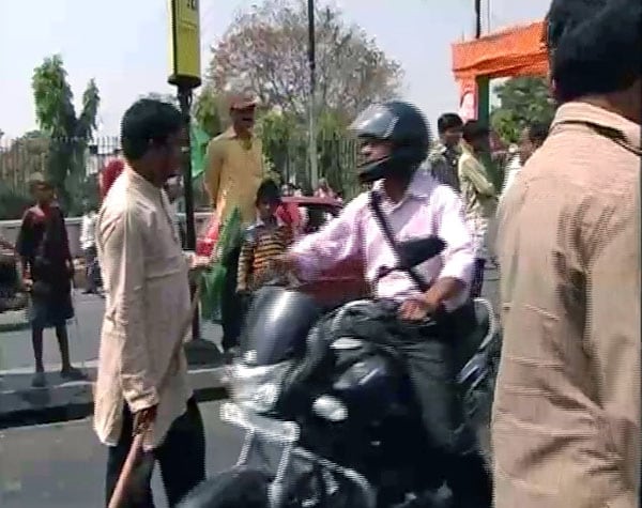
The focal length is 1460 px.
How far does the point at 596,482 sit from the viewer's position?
2.15m

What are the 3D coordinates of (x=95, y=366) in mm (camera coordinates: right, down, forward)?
(-1672, 834, 10820)

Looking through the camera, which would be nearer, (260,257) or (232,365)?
(232,365)

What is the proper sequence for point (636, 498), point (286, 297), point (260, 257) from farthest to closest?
1. point (260, 257)
2. point (286, 297)
3. point (636, 498)

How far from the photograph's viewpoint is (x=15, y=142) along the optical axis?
17625 millimetres

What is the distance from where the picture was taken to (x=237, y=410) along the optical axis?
4020 millimetres

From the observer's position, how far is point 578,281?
2115 millimetres

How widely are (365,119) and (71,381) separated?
5748 millimetres

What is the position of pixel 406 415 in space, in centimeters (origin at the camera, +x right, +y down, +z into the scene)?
(25, 47, 422)

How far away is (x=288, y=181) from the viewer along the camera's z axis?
20453 mm

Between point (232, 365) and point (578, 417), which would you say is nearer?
point (578, 417)

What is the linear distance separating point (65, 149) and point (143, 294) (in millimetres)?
12444

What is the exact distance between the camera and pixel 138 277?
170 inches

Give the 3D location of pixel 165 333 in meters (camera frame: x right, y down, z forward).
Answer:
(-0.47, 0.24, 4.41)

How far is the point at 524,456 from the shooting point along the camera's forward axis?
2221 millimetres

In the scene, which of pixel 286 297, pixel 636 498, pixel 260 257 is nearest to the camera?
pixel 636 498

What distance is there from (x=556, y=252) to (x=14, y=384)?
8.26 metres

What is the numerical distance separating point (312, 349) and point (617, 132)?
188 centimetres

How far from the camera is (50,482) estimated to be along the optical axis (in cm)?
705

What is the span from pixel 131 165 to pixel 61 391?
17.0 feet

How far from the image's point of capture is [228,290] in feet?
30.1

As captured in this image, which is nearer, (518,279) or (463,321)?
(518,279)

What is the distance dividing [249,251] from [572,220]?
6782 millimetres
